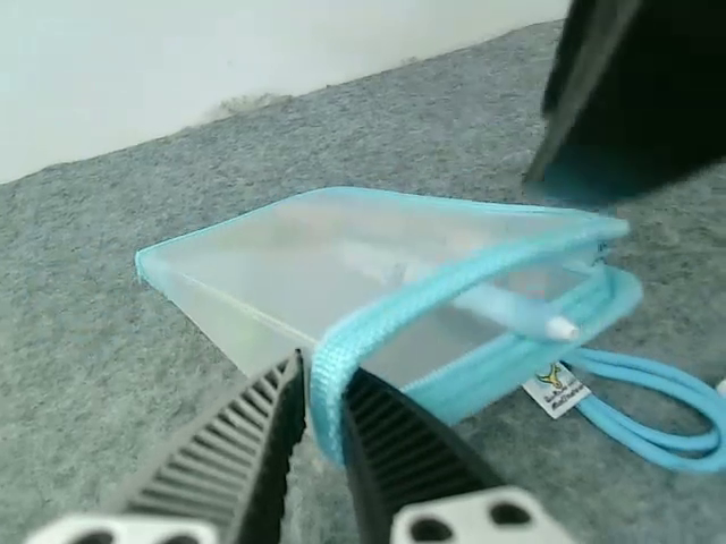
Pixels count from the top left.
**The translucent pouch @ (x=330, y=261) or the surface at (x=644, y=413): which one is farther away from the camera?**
The translucent pouch @ (x=330, y=261)

